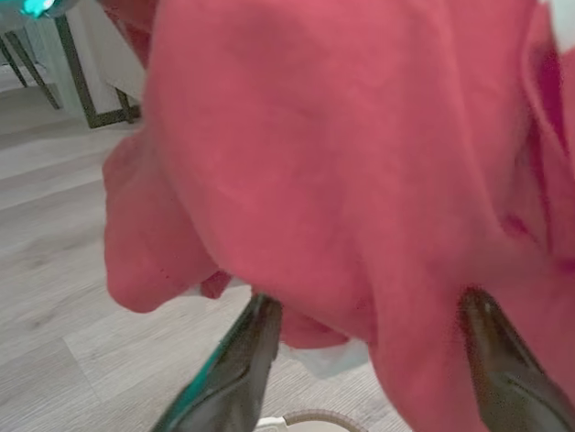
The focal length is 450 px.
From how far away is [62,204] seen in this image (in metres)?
1.247

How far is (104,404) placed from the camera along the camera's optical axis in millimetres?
717

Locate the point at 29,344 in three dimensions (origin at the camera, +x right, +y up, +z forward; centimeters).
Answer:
(-42.3, -21.5, 83.7)

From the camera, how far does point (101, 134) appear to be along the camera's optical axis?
1.620 meters

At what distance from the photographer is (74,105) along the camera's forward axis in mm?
1707

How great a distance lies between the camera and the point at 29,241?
110.6 cm

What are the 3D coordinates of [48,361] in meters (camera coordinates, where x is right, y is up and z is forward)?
(-0.379, -0.235, 0.803)

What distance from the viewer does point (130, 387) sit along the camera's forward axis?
73.9 cm

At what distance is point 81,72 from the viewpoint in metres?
1.618

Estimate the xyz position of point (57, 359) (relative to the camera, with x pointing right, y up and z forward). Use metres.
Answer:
(-0.366, -0.232, 0.805)

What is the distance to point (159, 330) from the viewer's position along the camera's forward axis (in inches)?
32.98

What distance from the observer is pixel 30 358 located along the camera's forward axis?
0.811m
